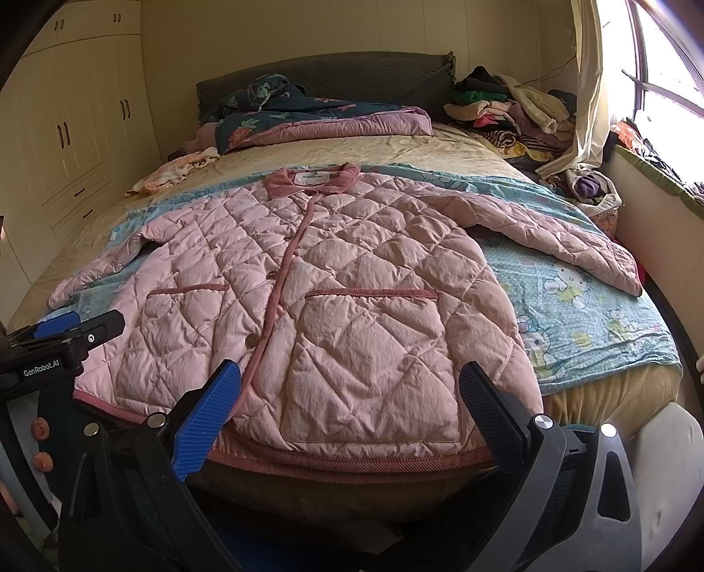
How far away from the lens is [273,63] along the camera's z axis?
1562mm

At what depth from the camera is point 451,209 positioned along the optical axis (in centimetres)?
42.3

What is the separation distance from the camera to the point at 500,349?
21.9cm

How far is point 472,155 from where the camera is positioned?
888mm

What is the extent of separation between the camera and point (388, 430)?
186 mm

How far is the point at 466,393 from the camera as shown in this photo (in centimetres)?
10.3

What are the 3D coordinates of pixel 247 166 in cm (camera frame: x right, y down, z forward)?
(-40.2, -47.9, 92.9)

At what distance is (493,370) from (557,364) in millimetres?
108

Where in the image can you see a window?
[669, 62]

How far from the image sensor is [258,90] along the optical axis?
1228mm

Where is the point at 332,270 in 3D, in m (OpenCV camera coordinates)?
(-0.020, -0.022, 0.319)

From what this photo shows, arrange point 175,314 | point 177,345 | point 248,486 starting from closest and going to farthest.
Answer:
point 248,486, point 177,345, point 175,314

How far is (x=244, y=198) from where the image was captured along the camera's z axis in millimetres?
530

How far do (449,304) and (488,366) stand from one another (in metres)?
0.083

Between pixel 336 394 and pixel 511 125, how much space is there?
1.881m

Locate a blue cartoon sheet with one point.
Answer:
(585, 308)

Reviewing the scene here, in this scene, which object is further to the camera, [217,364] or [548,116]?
[548,116]

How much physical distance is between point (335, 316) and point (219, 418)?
17.8 centimetres
